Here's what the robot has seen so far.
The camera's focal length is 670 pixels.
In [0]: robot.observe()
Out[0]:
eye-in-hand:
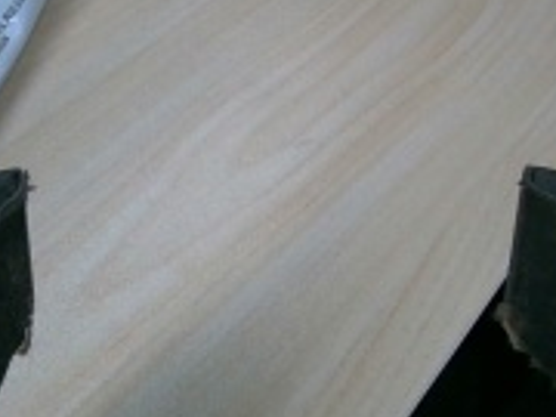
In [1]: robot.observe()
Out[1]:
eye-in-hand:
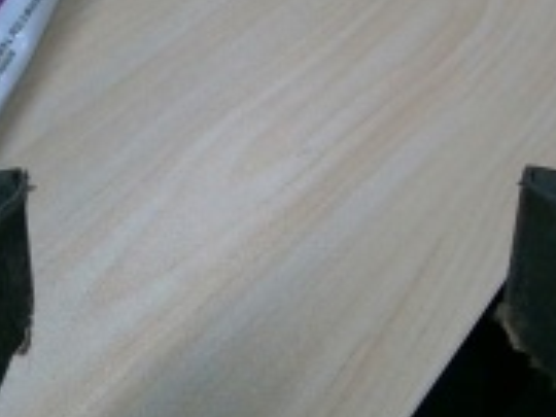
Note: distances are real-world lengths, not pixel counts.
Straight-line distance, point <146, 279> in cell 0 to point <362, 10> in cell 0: 4.3 in.
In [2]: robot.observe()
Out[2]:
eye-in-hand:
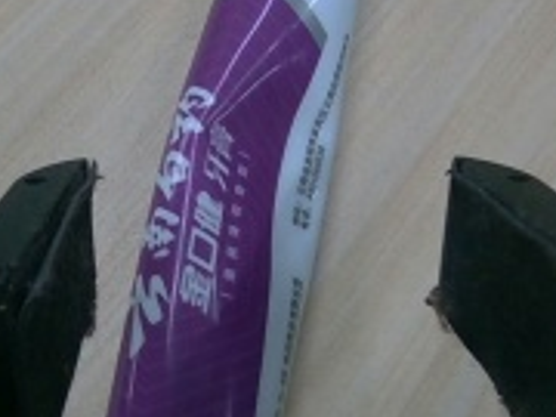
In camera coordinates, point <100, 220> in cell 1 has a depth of 6.2 in.
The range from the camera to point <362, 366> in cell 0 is 5.9 in.
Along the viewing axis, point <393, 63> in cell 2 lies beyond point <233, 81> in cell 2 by 1.4 in.
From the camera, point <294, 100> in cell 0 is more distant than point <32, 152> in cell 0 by 0.9 in.
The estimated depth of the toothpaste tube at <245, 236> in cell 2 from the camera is 5.1 in.
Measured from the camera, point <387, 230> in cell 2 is 6.1 in away.
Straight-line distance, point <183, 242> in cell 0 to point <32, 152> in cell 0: 1.7 in.
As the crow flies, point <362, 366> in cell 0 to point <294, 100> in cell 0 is 2.8 in.
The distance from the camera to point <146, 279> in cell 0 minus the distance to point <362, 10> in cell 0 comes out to -2.2 in.
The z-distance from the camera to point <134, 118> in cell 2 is 6.3 in.
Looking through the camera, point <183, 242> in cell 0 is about 6.1 in away.
